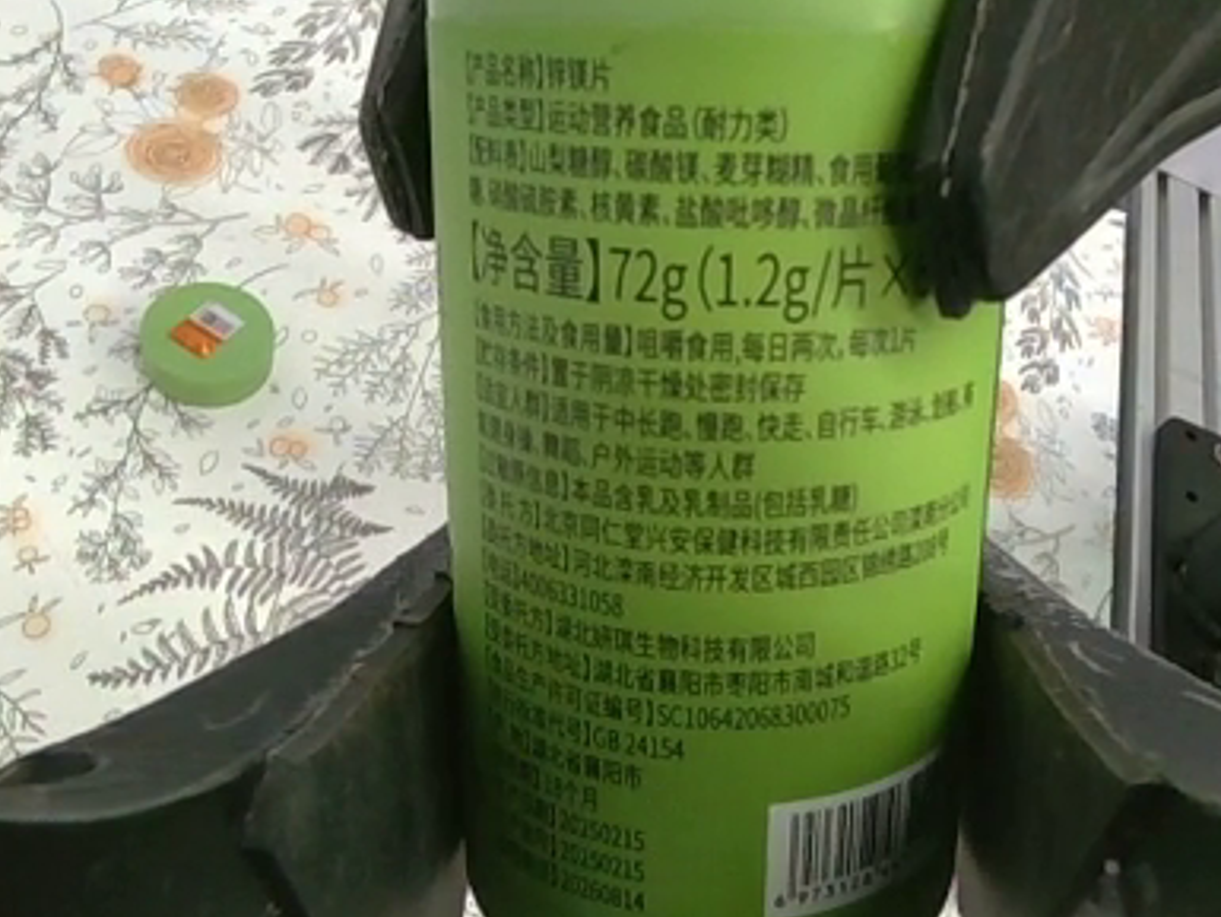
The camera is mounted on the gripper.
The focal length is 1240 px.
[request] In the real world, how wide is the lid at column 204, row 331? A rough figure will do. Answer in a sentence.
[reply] The estimated width of the lid at column 204, row 331 is 0.05 meters.
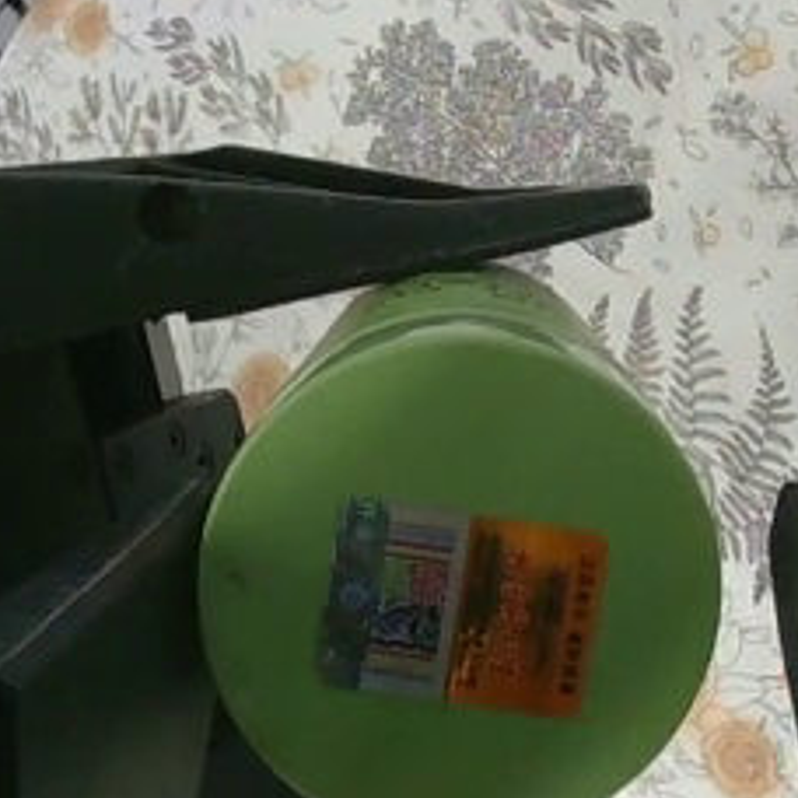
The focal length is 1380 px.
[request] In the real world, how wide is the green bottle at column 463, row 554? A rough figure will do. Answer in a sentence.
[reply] The estimated width of the green bottle at column 463, row 554 is 0.05 meters.
